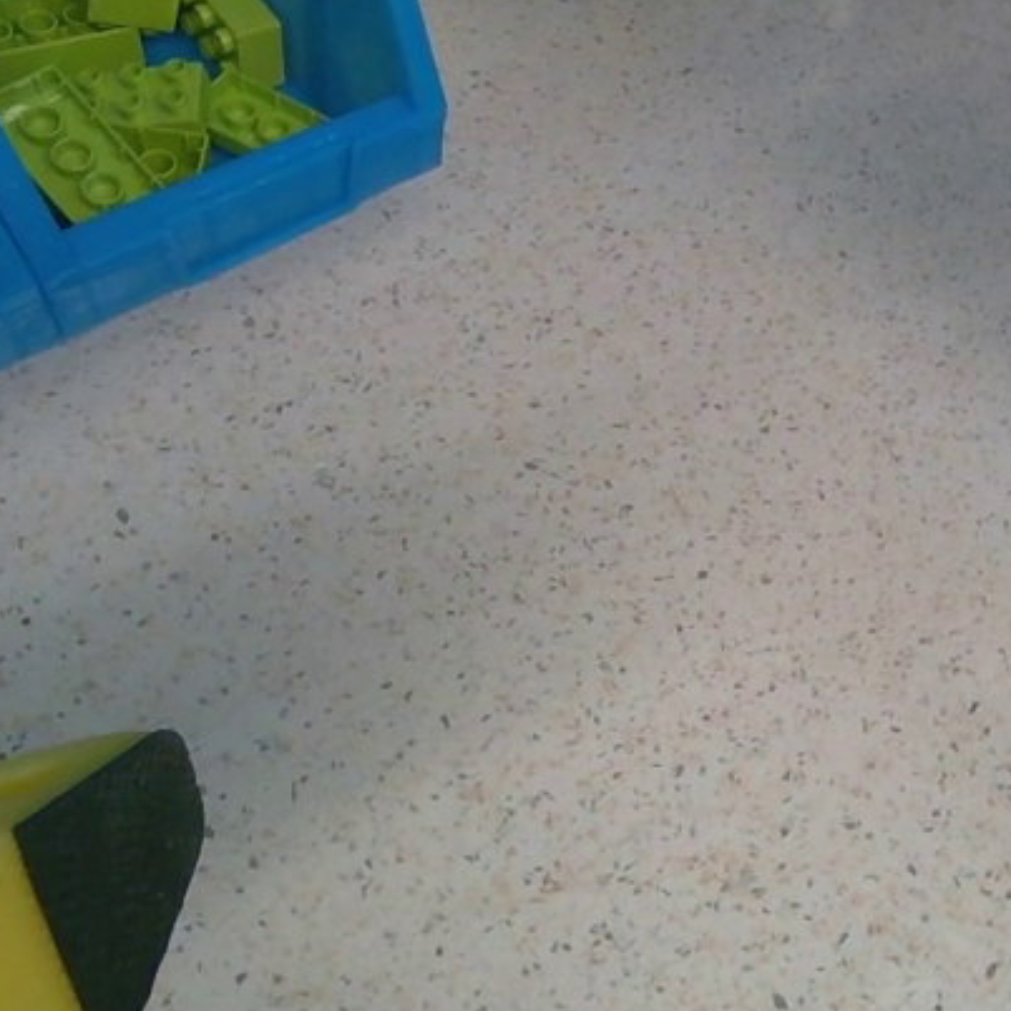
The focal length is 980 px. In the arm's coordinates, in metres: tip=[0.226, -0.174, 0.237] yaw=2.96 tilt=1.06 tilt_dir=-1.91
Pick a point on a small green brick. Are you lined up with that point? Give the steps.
Small green brick: pixel (247, 114)
Where the gripper would land, going straight down: (458, 956)
Offset right in the picture ≈ -0.120 m
Offset up in the picture ≈ 0.296 m
Picture right, in the arm's axes = (cos(yaw), sin(yaw)) = (cos(2.96), sin(2.96)) = (-0.984, 0.181)
Picture up, in the arm's axes = (-sin(yaw), cos(yaw)) = (-0.181, -0.984)
Move = offset right × picture right + offset up × picture up = -0.120 × (-0.984, 0.181) + 0.296 × (-0.181, -0.984) = (0.065, -0.313) m
Goal = tip + move = (0.226, -0.174) + (0.065, -0.313) = (0.291, -0.487) m
Distance to move = √(0.065² + (-0.313)²) = 0.320 m
Lined up (within 0.02 m)? 0.320 ≥ 0.02, so no
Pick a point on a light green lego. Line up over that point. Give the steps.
Light green lego: pixel (232, 26)
Where the gripper would land, going straight down: (458, 956)
Offset right in the picture ≈ -0.130 m
Offset up in the picture ≈ 0.321 m
Picture right, in the arm's axes = (cos(yaw), sin(yaw)) = (cos(2.96), sin(2.96)) = (-0.984, 0.181)
Picture up, in the arm's axes = (-sin(yaw), cos(yaw)) = (-0.181, -0.984)
Move = offset right × picture right + offset up × picture up = -0.130 × (-0.984, 0.181) + 0.321 × (-0.181, -0.984) = (0.070, -0.339) m
Goal = tip + move = (0.226, -0.174) + (0.070, -0.339) = (0.296, -0.513) m
Distance to move = √(0.070² + (-0.339)²) = 0.346 m
Lined up before moving (within 0.02 m)? 0.346 ≥ 0.02, so no
